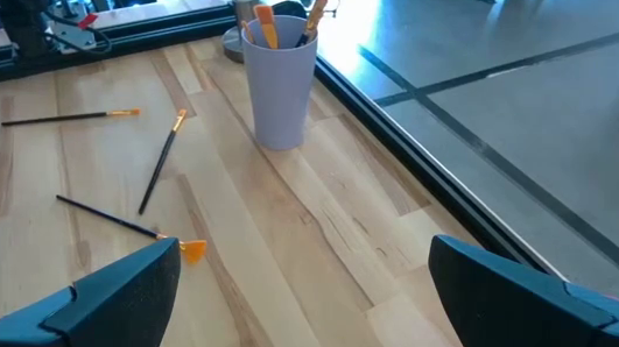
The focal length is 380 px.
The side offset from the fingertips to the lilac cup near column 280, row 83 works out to 1.0 cm left.
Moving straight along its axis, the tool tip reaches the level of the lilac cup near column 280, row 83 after 29.4 cm.
